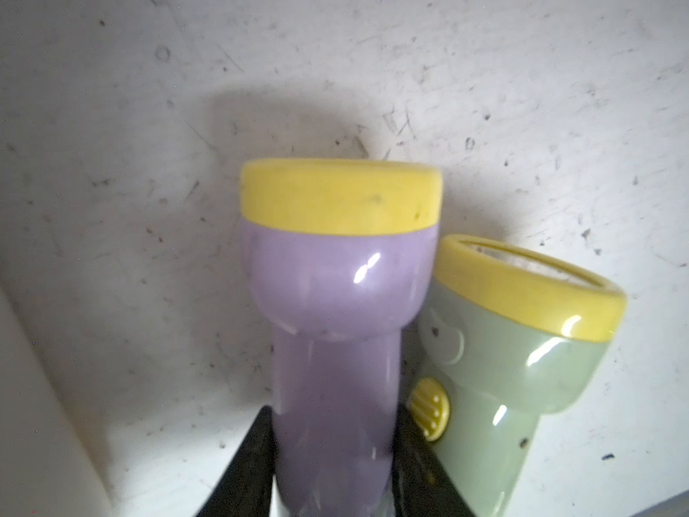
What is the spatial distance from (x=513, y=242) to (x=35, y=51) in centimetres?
15.2

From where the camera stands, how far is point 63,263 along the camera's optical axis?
0.269ft

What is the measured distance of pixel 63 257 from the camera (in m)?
0.082

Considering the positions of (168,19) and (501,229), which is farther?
(501,229)

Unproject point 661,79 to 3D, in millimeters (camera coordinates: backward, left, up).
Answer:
(-104, -109, 58)

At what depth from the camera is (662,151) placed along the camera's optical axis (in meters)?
0.112

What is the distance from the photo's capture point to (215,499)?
61mm

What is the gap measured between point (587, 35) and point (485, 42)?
0.036 meters

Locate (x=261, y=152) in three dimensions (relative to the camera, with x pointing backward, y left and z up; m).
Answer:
(-0.085, 0.025, 0.030)

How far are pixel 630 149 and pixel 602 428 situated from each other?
4.69 inches

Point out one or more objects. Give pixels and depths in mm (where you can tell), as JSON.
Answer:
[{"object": "table", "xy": [367, 66], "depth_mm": 85}, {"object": "lilac flashlight", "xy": [336, 313]}, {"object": "green flashlight", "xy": [515, 380], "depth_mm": 72}]

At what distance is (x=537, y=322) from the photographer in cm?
6.7

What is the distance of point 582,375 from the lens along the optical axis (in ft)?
0.236

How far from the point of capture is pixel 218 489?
0.064m

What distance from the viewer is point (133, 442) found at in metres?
0.101

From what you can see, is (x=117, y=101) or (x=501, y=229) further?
(x=501, y=229)

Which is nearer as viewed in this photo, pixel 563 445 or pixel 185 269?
pixel 185 269

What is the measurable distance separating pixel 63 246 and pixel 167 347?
4.1cm
